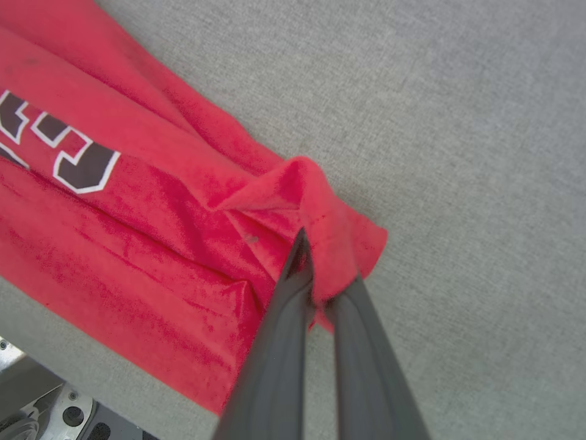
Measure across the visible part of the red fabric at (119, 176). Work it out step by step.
True size ≈ 15.0 cm
Edge pixels: (33, 297), (186, 85)
Size in pixels = √((186 - 33)² + (297 - 85)²) = 261 px
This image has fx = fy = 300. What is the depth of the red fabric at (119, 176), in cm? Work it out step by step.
Depth = focal length × true size / size in pixels = 300 × 15.0 / 261 = 17.2 cm
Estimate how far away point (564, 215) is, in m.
0.167
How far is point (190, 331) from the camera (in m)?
0.162
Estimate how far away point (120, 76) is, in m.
0.159
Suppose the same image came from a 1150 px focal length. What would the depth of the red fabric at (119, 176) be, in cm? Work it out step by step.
Depth = focal length × true size / size in pixels = 1150 × 15.0 / 261 = 66.1 cm
